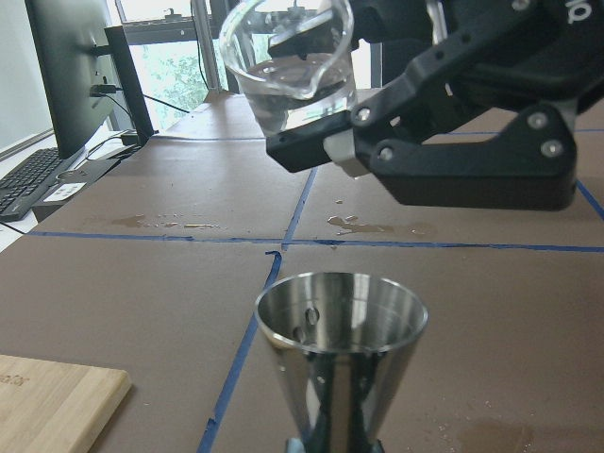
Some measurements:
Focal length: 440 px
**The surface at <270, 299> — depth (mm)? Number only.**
210

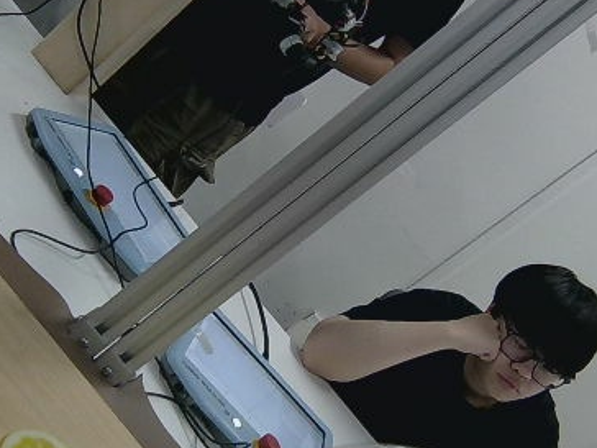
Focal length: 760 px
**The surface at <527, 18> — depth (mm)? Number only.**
551

